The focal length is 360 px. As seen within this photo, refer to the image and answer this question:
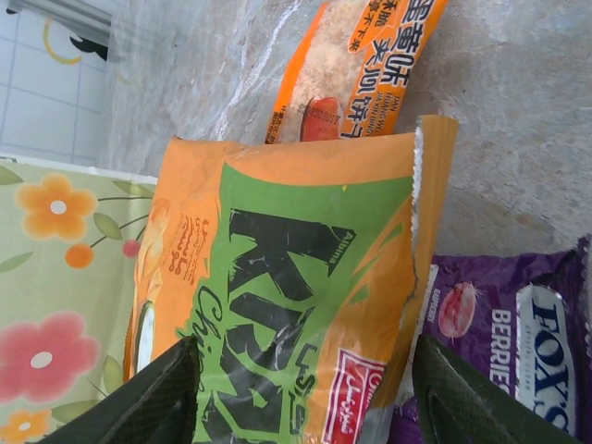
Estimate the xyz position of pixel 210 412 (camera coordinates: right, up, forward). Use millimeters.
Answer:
(-32, -68, 129)

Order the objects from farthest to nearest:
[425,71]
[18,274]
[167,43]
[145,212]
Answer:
[167,43] > [145,212] > [18,274] > [425,71]

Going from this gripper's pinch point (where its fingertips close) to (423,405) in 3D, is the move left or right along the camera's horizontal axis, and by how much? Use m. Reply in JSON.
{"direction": "right", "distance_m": 0.028}

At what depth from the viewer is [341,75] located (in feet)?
0.52

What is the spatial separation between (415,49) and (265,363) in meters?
0.12

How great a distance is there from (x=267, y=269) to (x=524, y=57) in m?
0.11

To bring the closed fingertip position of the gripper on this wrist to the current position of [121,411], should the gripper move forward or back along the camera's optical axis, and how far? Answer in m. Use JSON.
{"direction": "back", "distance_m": 0.036}

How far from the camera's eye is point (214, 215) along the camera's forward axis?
0.14 metres

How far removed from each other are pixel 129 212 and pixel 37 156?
0.47 meters

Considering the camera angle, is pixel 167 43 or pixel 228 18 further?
pixel 167 43

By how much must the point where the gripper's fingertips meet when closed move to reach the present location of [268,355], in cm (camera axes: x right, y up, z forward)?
(-1.2, -0.8, 2.0)

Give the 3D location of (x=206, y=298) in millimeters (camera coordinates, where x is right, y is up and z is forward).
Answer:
(-35, -28, 135)

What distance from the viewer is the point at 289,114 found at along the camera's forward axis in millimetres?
177

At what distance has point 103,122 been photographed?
1.890ft

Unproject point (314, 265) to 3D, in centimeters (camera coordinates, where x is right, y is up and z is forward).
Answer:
(0.4, -1.3, 10.7)

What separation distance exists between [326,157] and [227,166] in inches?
1.96

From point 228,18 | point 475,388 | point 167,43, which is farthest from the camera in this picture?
point 167,43

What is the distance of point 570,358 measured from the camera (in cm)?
9.7

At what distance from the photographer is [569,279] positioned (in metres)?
0.10

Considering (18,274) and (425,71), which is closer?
(425,71)

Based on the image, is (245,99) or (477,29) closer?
(477,29)

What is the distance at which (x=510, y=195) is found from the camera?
0.12m

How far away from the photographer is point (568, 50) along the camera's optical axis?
115mm

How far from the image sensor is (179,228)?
162 mm

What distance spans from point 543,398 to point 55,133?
0.73 m

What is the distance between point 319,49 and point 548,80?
97mm

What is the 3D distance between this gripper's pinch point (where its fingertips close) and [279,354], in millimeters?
21
